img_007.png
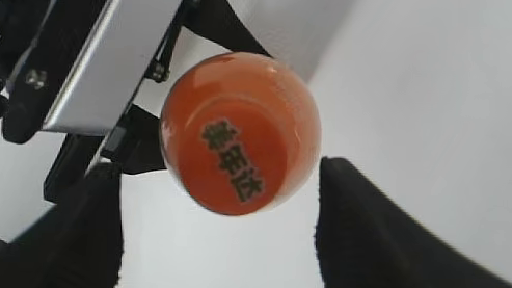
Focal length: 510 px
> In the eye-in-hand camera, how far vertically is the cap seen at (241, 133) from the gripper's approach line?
Go 1.3cm up.
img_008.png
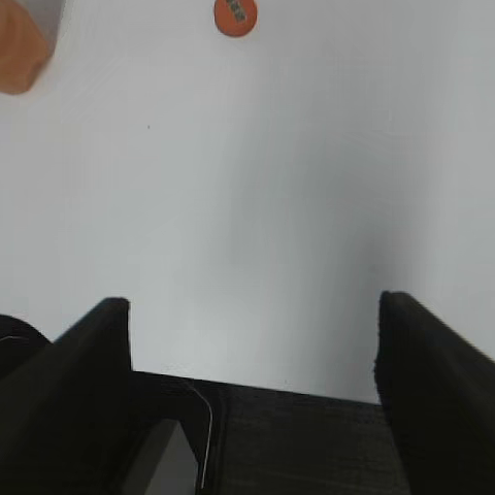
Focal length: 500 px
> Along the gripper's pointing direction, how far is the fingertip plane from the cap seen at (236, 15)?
28.0cm ahead.
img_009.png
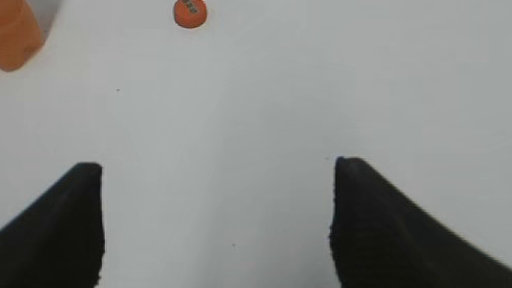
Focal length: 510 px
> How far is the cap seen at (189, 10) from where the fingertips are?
Estimated at 33.9cm.
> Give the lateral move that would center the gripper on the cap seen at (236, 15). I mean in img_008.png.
Should be 0.9cm left.
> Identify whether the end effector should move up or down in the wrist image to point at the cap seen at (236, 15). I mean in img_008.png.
Head up to aim at the cap seen at (236, 15).
